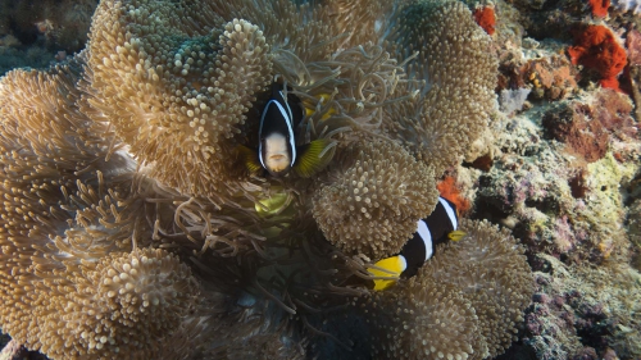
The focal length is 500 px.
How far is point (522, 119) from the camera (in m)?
0.552
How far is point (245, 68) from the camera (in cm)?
30.6
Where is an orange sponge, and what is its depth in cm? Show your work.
Pixel: (599, 54)
Endpoints: (580, 31), (618, 89)
Apparent size = sqrt((618 - 580)^2 + (89 - 31)^2) = 69 px
Real size: about 8.2 cm
Depth = focal length * real size / apparent size = 500 * 8.2 / 69 = 59.4 cm
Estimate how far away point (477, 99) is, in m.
0.433
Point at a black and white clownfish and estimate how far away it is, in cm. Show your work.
Pixel: (421, 244)
Endpoints: (374, 288), (455, 210)
Apparent size = sqrt((455 - 374)^2 + (288 - 210)^2) = 112 px
Real size: about 9.3 cm
Depth = focal length * real size / apparent size = 500 * 9.3 / 112 = 41.5 cm
